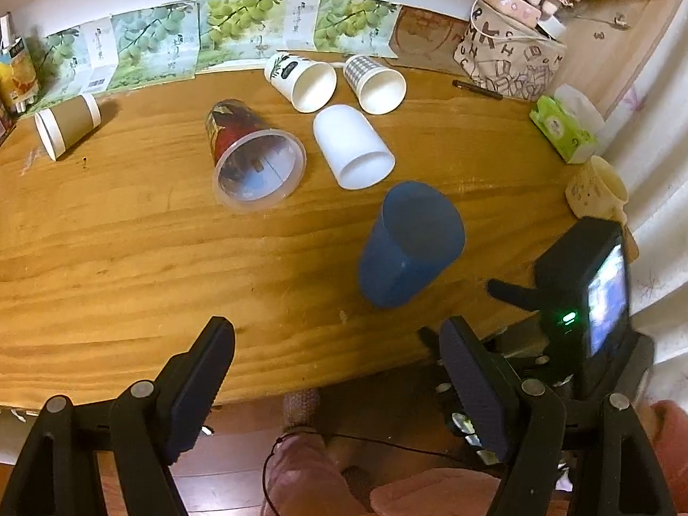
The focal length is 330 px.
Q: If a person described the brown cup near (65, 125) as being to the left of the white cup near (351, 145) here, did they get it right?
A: yes
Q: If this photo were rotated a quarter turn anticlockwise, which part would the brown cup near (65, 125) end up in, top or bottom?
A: bottom
